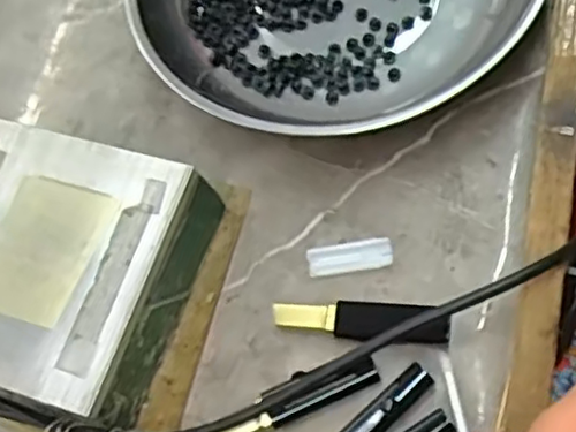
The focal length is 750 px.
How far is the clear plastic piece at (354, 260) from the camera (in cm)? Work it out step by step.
Opposite edges: (308, 265), (393, 251)
Physical span ≈ 4.3 cm
Span in the image = √((393 - 308)² + (265 - 251)²) = 86 px
Distance from the camera = focal length · physical span / span in the image = 750 · 4.3 / 86 = 37.5 cm
